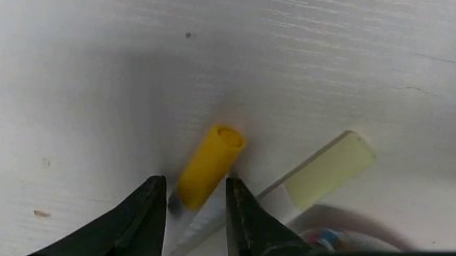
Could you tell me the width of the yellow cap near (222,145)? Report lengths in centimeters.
~1.3 cm
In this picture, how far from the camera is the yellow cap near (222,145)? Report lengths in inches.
~5.3 in
